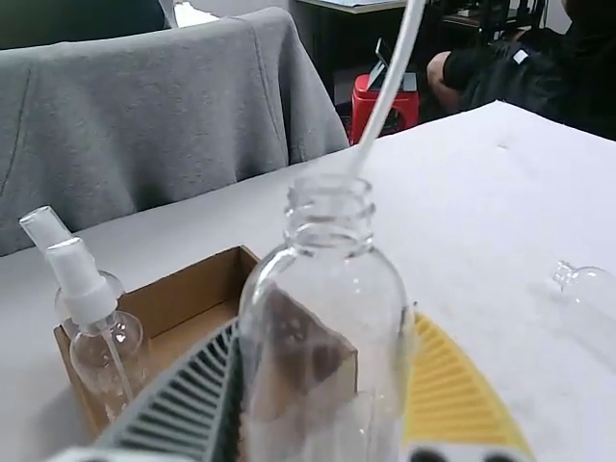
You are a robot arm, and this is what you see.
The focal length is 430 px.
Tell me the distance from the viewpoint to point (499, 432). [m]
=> approx. 0.080 m
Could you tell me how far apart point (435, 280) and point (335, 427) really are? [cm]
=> approx. 32.1 cm
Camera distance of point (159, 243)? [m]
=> approx. 0.515 m
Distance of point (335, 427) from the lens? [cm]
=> approx. 9.9 cm
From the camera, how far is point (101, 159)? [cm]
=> approx. 50.9 cm
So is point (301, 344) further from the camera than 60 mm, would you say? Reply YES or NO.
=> YES
